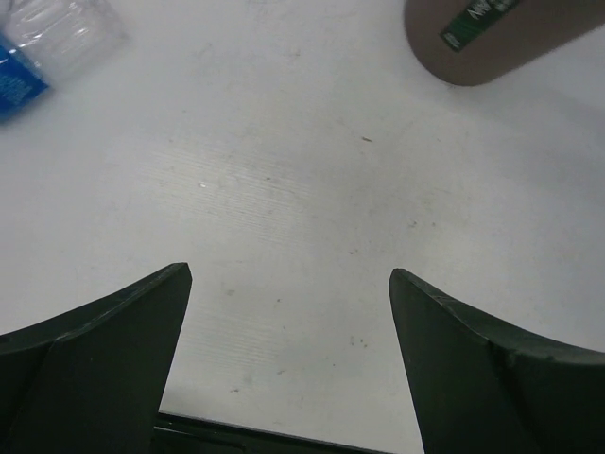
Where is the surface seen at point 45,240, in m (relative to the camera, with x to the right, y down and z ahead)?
(-0.258, 0.010, 0.372)

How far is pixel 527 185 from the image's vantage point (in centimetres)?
46.4

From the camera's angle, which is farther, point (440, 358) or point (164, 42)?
point (164, 42)

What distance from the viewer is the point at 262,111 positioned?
0.410 m

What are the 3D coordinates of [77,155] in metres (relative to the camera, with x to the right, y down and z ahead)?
(-0.228, -0.078, 0.378)

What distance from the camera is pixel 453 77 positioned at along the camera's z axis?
1.408 ft

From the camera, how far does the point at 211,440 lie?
39.4cm

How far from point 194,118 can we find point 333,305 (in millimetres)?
255

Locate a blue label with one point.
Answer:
(14,83)

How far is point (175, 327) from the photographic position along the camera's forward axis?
0.135m

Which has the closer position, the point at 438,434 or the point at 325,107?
the point at 438,434

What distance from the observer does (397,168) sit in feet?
1.430

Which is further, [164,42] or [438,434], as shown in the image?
[164,42]

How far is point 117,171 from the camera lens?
1.261ft

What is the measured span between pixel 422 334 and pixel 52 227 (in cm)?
39.0

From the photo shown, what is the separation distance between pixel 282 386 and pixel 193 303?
0.134 m

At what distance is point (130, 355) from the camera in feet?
0.326

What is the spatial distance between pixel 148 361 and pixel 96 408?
0.028m
